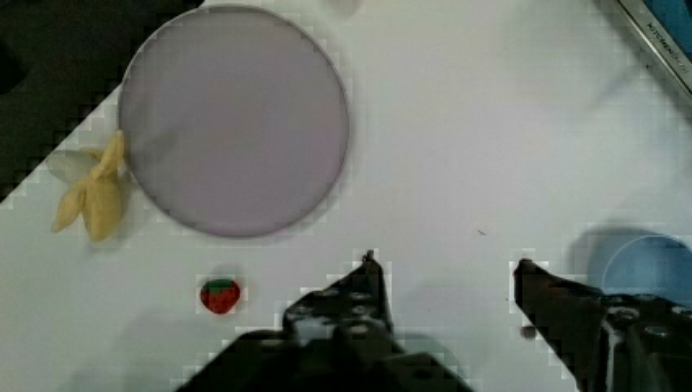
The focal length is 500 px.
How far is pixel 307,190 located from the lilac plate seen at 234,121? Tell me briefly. roughly 10.6 cm
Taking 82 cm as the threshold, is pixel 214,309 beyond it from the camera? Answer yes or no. No.
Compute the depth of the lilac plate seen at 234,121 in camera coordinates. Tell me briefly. Estimated at 53.5 cm.
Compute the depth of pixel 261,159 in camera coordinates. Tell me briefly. About 53.9 cm from the camera.
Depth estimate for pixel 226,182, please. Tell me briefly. Roughly 54.0 cm from the viewpoint.
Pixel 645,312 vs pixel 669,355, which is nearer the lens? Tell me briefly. Pixel 669,355, I think.
